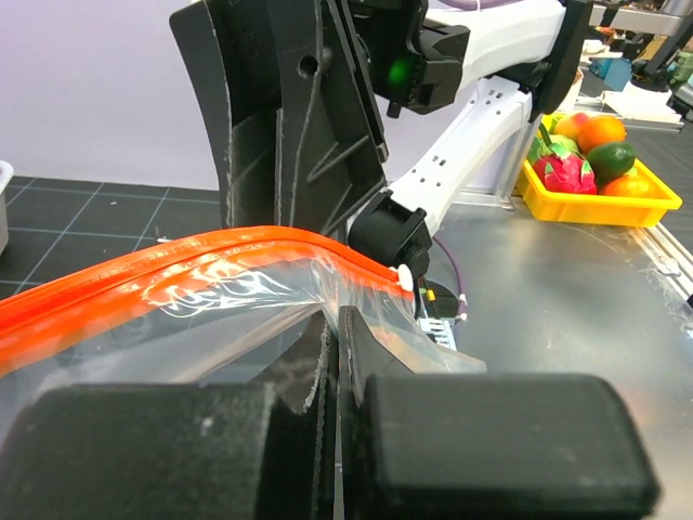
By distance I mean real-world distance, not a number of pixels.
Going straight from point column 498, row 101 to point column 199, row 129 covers 47.2 cm.
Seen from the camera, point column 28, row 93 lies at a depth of 65.8 cm.
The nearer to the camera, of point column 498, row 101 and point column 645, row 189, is point column 498, row 101.
